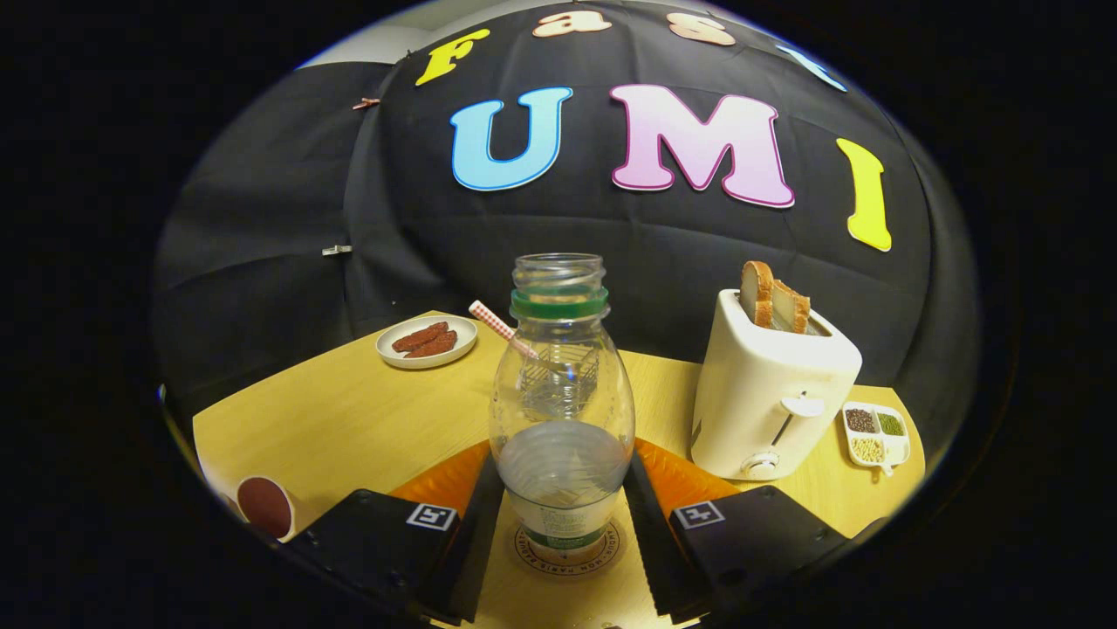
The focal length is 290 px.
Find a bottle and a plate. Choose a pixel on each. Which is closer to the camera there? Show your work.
Bottle: at (560, 409), depth ≈ 9.3 cm
Plate: at (463, 326), depth ≈ 57.3 cm
Depths: 9.3 < 57.3
Closer: bottle
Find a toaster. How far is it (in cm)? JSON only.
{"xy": [777, 376], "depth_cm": 15.2}
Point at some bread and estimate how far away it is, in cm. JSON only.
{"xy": [757, 278], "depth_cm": 21.1}
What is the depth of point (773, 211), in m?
0.372
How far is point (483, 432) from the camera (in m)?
0.300
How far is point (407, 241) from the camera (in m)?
0.776
